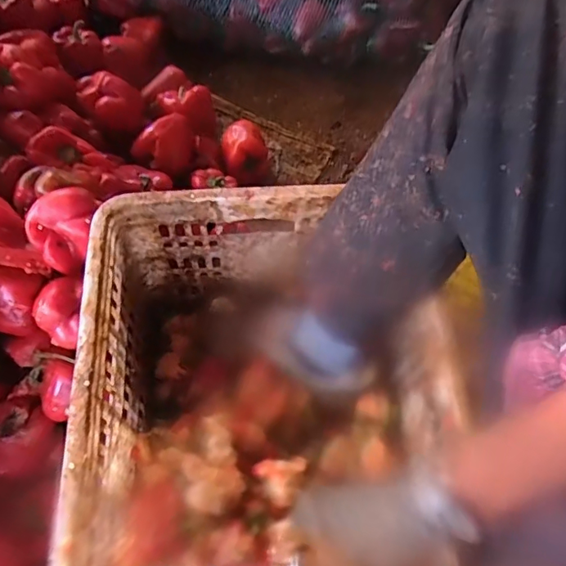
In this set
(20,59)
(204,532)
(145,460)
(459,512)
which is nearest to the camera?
(459,512)

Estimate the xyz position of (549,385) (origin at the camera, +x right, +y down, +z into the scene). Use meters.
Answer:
(0.161, 0.062, 0.313)

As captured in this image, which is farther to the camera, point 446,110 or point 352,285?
point 352,285

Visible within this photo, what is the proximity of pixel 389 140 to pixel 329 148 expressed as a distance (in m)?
0.417

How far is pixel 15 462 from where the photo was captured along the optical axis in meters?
0.561

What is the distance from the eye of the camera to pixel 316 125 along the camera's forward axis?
87.6 centimetres

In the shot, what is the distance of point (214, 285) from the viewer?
0.680 metres

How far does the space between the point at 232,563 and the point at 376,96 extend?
719mm

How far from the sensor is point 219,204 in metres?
0.555

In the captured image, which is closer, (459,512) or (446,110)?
(459,512)

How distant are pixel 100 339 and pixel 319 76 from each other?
61.0 centimetres

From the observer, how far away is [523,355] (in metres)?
0.321

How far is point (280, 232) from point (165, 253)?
5.57 inches

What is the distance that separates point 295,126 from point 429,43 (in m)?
0.249

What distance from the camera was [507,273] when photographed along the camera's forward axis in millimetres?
340

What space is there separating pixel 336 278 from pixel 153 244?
22.6cm

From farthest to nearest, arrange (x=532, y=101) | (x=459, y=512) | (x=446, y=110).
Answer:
(x=446, y=110) > (x=532, y=101) > (x=459, y=512)

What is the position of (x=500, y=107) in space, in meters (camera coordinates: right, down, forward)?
(0.145, -0.117, 0.344)

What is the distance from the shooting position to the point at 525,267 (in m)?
0.333

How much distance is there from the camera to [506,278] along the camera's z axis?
1.115 feet

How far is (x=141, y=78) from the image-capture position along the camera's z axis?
89.0 centimetres

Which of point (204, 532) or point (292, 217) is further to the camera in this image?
point (292, 217)

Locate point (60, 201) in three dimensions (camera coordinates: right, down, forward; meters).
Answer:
(-0.234, -0.086, 0.543)
